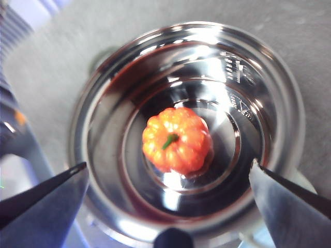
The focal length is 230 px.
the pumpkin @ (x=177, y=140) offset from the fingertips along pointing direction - 11.3 cm
